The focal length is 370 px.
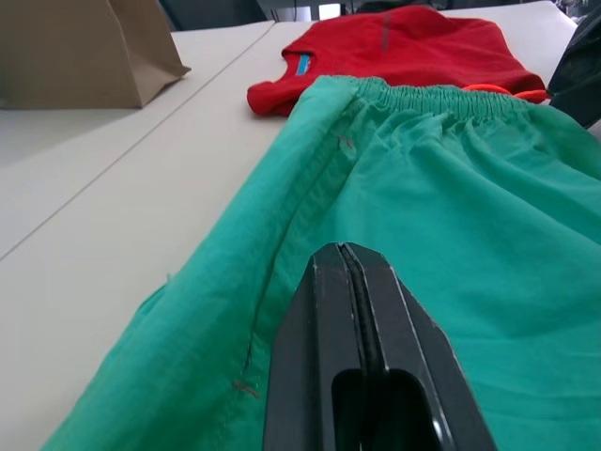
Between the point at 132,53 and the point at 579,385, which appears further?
the point at 132,53

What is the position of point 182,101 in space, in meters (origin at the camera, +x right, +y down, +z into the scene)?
(-0.122, -0.132, 0.390)

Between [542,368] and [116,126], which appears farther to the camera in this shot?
[116,126]

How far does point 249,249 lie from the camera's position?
0.10 meters

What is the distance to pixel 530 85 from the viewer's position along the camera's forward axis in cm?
27.0

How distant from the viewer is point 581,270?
0.363ft

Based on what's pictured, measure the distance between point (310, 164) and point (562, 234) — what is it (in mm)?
92

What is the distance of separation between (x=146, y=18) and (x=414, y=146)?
1.049 ft

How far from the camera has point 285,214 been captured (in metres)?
0.12

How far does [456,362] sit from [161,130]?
0.33 m

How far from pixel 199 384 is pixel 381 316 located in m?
0.04

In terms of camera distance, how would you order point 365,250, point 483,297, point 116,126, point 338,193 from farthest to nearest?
point 116,126, point 338,193, point 483,297, point 365,250

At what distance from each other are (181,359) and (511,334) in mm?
90

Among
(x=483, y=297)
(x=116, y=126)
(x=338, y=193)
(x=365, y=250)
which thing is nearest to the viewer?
(x=365, y=250)

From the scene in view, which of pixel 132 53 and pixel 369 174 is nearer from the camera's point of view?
pixel 369 174

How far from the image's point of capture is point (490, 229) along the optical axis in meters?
0.13

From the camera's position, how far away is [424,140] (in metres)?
0.18

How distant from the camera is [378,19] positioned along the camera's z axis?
425 millimetres

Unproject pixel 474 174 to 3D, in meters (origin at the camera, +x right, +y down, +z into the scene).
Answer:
(0.075, -0.022, 0.156)

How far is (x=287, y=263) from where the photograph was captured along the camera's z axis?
0.378 ft

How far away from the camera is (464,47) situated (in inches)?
13.63

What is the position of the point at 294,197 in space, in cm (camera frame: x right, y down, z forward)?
(-0.1, -1.0, 13.4)

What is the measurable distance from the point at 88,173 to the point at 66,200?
3.8 cm
